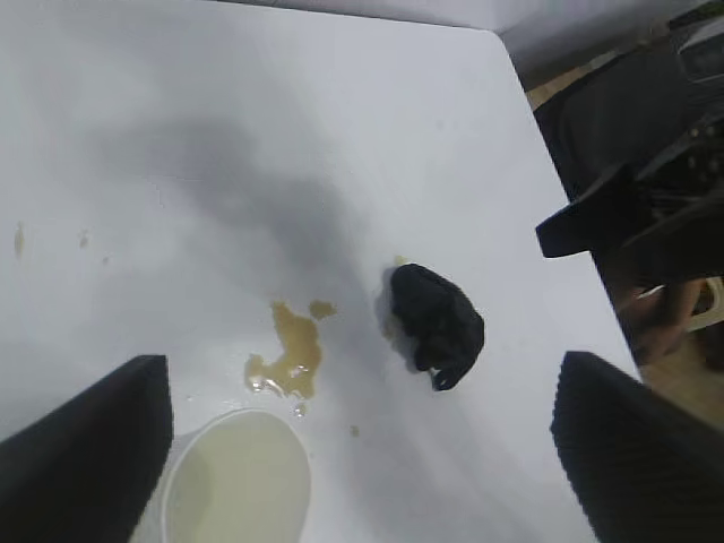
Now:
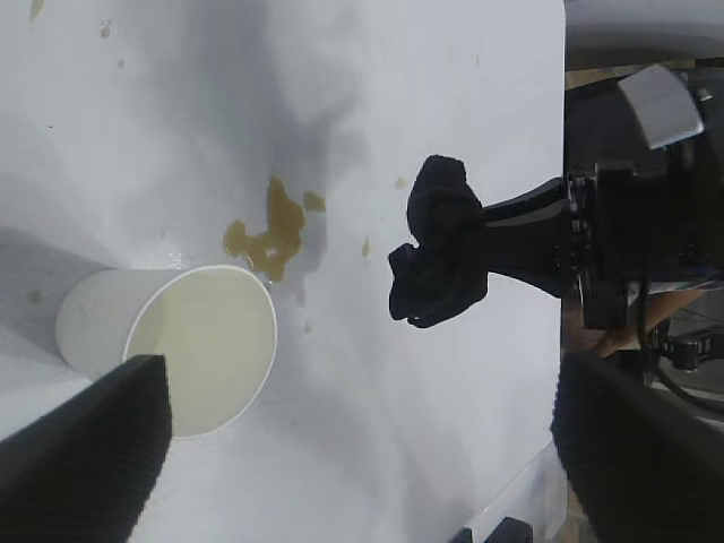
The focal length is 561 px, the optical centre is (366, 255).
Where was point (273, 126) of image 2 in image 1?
[258, 258]
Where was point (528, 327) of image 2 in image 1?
[586, 345]
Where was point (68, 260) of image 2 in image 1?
hidden
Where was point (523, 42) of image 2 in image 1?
[471, 89]
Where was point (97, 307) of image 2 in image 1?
hidden
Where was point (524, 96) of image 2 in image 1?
[491, 135]
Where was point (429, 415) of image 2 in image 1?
[514, 471]
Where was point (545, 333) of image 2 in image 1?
[607, 344]
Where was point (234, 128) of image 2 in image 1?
[223, 274]
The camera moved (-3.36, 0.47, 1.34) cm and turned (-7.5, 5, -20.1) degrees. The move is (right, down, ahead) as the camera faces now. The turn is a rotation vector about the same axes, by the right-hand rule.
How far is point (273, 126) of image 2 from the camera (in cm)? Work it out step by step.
Match in image 1: (258, 258)
Lens distortion: small
Corrected for the turn = (258, 258) rotated by (7.5, -5, 20.1) degrees = (224, 138)
Shift in x = 224 - 273 = -49 px
Pixels from centre = 224 - 366 = -142 px
Depth = (focal length * move right - pixels from centre * move ahead) / shift = (561 * (-3.36) - (-142) * 1.34) / (-49) = (-1884.96 - (-190.28)) / (-49) = -1694.68 / (-49) = 34.6 cm
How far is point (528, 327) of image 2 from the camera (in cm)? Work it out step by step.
Match in image 1: (586, 345)
Lens distortion: small
Corrected for the turn = (586, 345) rotated by (7.5, -5, 20.1) degrees = (499, 329)
Shift in x = 499 - 528 = -29 px
Pixels from centre = 499 - 366 = 133 px
Depth = (focal length * move right - pixels from centre * move ahead) / shift = (561 * (-3.36) - 133 * 1.34) / (-29) = (-1884.96 - 178.22) / (-29) = -2063.18 / (-29) = 71.1 cm
